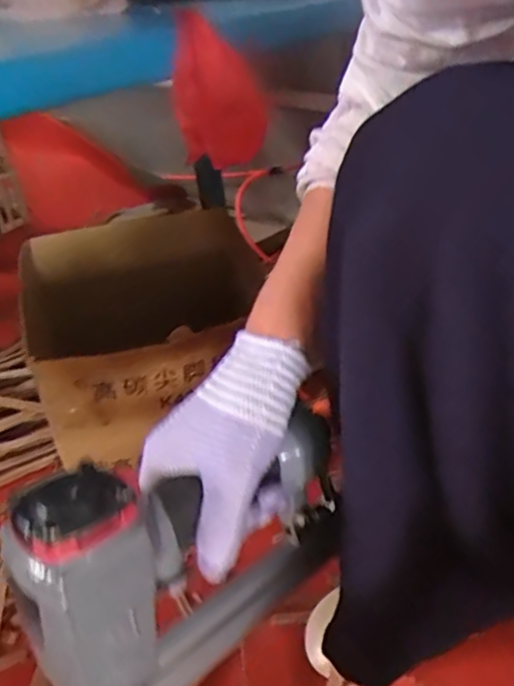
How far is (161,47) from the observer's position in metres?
0.78

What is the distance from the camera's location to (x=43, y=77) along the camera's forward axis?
587mm

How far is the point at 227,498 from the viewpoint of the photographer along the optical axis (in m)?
0.32

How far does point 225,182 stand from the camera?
120.5 centimetres

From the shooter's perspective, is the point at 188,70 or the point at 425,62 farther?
the point at 188,70

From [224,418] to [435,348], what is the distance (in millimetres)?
123

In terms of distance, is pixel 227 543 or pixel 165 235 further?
pixel 165 235

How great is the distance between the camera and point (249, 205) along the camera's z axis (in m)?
1.14

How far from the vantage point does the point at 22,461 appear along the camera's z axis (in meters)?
0.79

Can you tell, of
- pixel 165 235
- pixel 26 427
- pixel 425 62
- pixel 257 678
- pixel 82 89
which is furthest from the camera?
pixel 165 235

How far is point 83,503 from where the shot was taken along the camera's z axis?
0.28 meters

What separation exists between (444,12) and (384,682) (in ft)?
1.37

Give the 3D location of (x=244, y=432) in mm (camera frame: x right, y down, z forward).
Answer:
(-6, 49, 321)

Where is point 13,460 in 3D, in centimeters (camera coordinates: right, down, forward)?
(-32.0, 15.4, 78.7)

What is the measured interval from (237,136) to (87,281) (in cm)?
33.2

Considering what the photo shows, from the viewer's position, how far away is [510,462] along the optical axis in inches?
11.83

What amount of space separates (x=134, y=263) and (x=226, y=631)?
0.62m

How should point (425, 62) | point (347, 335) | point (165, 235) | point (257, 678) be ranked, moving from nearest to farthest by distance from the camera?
point (347, 335) < point (425, 62) < point (257, 678) < point (165, 235)

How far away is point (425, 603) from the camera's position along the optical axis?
403 millimetres

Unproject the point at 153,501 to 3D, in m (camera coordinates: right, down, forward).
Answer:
(-0.055, 0.085, 0.319)

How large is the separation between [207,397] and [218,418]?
0.75 inches

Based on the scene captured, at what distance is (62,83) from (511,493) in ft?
1.97
